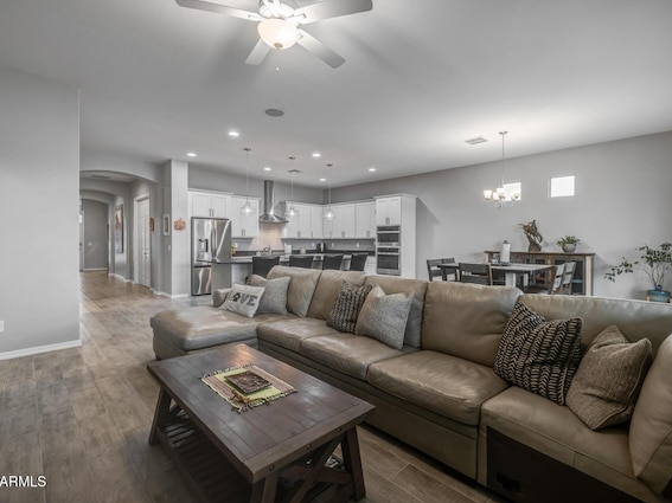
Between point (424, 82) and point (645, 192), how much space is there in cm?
423

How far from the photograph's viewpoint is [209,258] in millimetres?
7488

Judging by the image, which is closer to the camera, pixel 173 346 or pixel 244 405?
pixel 244 405

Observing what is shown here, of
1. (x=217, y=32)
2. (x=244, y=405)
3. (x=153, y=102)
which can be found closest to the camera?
(x=244, y=405)

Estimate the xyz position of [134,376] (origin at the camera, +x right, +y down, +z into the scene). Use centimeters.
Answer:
(-179, 112, 302)

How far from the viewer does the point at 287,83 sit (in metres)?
3.52

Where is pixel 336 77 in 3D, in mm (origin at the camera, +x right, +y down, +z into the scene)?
(2, -1750, 3377)

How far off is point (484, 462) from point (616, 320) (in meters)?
1.02

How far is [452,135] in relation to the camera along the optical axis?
5116 millimetres

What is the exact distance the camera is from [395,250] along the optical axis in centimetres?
787

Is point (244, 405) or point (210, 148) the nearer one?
point (244, 405)

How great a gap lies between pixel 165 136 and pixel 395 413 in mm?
5292

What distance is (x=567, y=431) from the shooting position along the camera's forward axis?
1385 mm

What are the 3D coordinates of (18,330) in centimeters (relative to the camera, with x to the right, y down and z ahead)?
(-325, 81, 349)

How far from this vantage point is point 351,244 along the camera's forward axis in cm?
956

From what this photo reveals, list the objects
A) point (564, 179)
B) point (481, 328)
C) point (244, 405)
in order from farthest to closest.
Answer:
point (564, 179) > point (481, 328) > point (244, 405)

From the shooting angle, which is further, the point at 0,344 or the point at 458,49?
the point at 0,344

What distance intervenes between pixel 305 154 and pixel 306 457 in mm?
5495

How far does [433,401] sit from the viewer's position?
1752 millimetres

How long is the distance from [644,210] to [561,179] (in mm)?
1294

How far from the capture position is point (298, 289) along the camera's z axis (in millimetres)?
3554

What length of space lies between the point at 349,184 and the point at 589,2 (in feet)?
24.3

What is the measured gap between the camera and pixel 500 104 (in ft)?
13.0
